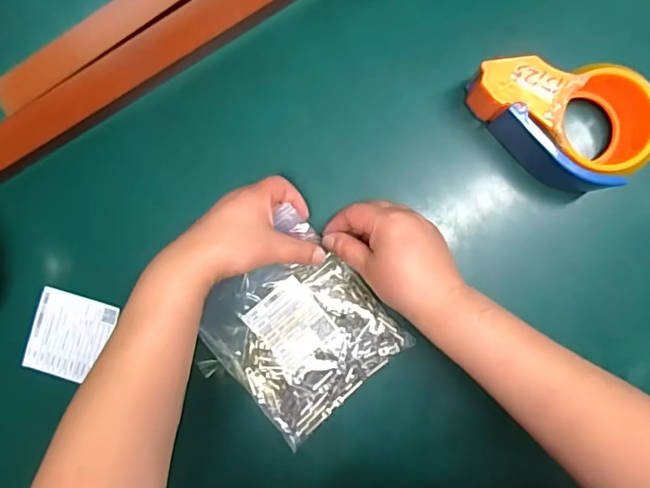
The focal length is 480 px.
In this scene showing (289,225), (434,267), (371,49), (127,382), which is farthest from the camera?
(371,49)

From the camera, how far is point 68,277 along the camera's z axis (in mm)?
534

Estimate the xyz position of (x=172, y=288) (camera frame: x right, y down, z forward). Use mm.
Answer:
(-101, 29, 316)

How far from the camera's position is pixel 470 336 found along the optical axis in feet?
1.095

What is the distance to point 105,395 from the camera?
28.4cm

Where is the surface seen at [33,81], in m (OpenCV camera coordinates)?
(-0.278, -0.154, 0.438)

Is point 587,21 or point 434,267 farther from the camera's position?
point 587,21

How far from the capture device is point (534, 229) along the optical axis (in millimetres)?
437

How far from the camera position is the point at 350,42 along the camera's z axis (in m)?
0.453

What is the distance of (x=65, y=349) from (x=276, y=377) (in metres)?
0.208

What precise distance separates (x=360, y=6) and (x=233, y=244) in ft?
0.871

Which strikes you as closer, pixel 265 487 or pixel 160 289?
pixel 160 289

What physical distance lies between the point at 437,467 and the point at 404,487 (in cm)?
3.5

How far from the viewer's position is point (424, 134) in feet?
1.471

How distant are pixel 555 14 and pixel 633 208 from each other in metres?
0.184

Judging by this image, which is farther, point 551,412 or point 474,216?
point 474,216

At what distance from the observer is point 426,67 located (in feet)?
1.463

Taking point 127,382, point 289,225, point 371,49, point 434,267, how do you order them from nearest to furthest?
point 127,382, point 434,267, point 289,225, point 371,49

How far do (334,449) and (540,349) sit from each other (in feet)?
0.701

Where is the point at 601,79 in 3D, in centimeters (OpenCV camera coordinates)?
(21.4, -12.8, 38.0)

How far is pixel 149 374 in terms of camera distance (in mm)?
296

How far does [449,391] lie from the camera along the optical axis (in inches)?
17.13

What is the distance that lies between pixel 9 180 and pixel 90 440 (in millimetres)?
317
